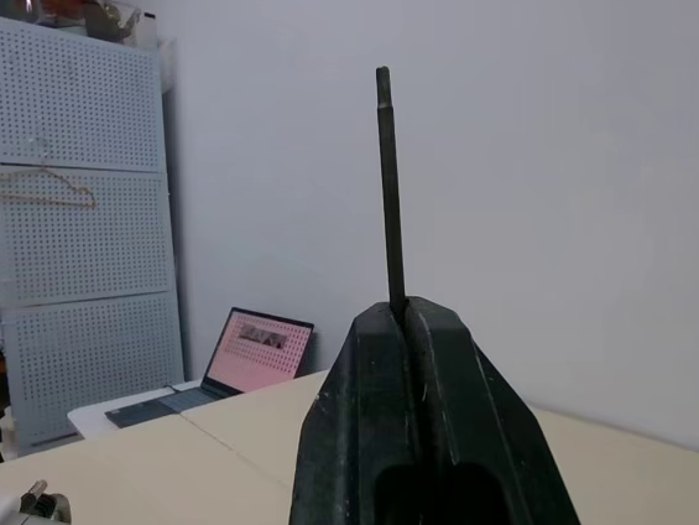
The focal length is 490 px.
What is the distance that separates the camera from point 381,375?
69 millimetres

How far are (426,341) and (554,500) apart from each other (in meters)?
0.028

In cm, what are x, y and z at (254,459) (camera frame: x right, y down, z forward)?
(-11.3, 23.5, 57.5)

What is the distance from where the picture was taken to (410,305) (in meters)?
0.094

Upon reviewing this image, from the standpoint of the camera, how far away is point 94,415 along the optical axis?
1.028 m

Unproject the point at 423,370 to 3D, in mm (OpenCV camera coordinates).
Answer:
(11, 16, 74)

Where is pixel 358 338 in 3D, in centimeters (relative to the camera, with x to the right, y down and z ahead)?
(0.1, 1.2, 7.7)

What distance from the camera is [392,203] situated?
104 millimetres

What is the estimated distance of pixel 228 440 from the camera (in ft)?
2.072

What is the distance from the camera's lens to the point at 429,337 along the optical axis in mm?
76

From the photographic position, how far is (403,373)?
0.070 m

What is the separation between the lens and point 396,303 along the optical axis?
3.84 inches

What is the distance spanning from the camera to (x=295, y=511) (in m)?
0.058
